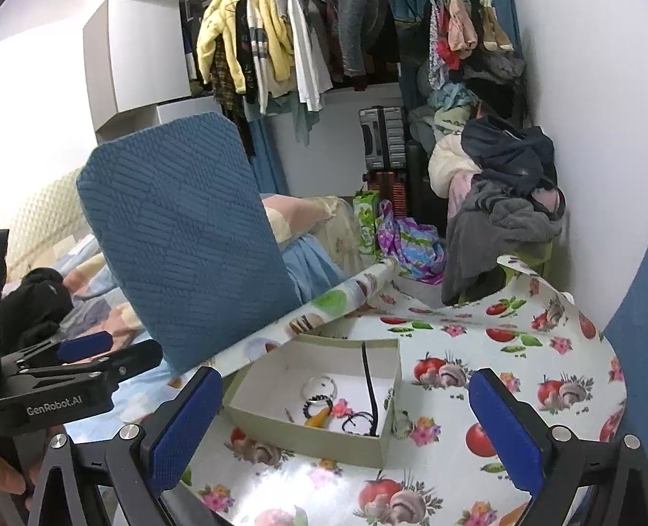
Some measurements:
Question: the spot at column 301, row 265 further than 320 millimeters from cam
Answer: yes

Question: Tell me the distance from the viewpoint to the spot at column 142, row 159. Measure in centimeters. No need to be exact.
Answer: 37 centimeters

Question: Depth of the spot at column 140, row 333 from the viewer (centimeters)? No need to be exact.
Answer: 48 centimeters

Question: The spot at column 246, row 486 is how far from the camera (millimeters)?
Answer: 352 millimeters

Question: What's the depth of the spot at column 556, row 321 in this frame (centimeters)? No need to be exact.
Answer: 52 centimeters

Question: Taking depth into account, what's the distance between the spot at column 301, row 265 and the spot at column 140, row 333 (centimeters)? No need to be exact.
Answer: 44 centimeters

